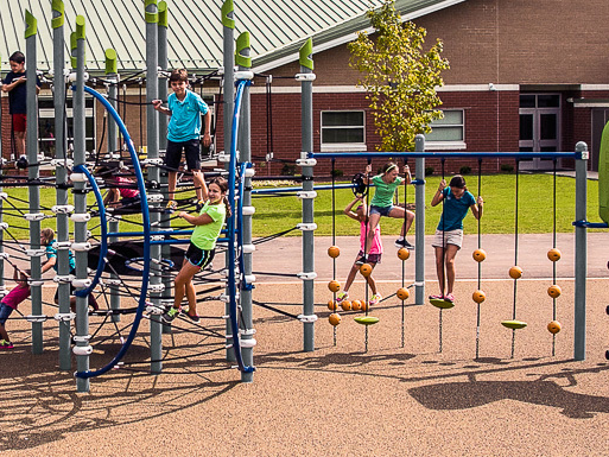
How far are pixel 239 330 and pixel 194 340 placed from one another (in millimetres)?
2025

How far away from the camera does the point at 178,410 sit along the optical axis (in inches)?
482

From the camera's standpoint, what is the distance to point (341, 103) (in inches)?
1628

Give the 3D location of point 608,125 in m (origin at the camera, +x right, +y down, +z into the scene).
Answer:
(3.22, -1.11, 14.72)

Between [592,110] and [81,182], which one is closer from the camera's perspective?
[81,182]

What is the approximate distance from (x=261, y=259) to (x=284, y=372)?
9.38 m

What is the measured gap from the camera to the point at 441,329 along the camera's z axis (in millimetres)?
15215

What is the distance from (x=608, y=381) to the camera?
1383 centimetres

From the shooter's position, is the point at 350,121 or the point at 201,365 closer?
the point at 201,365

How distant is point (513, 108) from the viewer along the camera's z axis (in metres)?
43.2

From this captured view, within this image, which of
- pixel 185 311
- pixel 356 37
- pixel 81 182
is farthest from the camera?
pixel 356 37

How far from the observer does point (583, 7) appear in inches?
1701

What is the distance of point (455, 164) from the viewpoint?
42.8 meters

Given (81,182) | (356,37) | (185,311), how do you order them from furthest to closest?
(356,37) > (185,311) > (81,182)

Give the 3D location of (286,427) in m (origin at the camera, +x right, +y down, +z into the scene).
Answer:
(-0.16, 1.76, 11.63)

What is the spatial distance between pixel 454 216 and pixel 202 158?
11.3ft

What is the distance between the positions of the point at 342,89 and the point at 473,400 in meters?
28.9

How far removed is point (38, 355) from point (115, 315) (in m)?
1.50

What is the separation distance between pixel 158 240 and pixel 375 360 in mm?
3031

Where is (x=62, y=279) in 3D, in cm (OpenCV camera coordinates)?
(-248, 53, 1325)

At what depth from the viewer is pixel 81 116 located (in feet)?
42.5

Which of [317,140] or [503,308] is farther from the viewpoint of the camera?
[317,140]

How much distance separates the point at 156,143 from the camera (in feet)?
48.9
